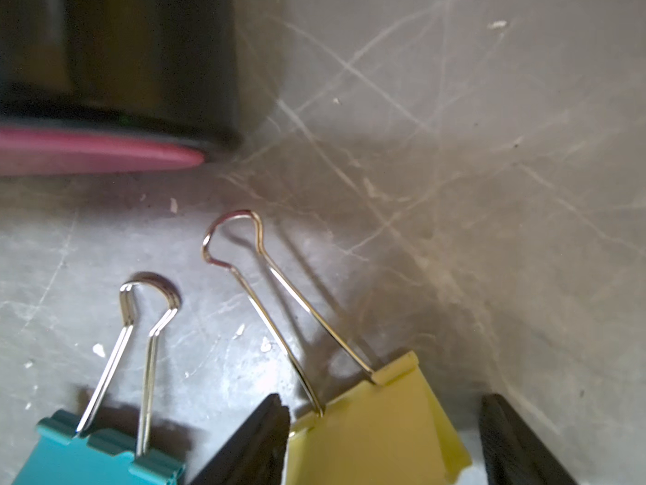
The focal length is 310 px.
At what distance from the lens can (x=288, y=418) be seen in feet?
0.34

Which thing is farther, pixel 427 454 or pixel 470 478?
pixel 470 478

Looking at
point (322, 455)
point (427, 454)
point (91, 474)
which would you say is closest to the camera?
point (427, 454)

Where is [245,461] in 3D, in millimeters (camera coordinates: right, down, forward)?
(-16, 46, 75)

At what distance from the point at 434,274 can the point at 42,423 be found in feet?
0.47

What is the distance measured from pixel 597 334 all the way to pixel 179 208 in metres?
0.14

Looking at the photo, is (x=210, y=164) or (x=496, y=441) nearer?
(x=496, y=441)

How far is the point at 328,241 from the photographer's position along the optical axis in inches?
3.89

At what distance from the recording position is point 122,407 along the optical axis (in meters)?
0.13

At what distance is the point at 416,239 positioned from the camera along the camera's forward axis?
0.09 metres

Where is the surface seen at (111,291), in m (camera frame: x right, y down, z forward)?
(-0.073, 0.016, 0.126)

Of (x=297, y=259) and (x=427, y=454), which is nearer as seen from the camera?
(x=427, y=454)

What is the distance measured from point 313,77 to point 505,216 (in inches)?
2.68

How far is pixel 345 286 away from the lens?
0.326 feet

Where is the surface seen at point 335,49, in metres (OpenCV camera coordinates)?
(0.004, -0.053, 0.090)

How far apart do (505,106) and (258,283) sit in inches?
3.57

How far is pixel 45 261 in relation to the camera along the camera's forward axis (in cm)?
13.2

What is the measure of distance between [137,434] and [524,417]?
5.41 inches

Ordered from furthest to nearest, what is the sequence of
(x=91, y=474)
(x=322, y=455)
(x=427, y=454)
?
(x=91, y=474)
(x=322, y=455)
(x=427, y=454)

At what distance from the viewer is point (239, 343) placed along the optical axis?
11.4 cm

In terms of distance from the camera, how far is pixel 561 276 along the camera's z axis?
7.9 cm

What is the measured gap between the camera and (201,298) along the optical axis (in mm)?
115

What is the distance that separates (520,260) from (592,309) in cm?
2.5
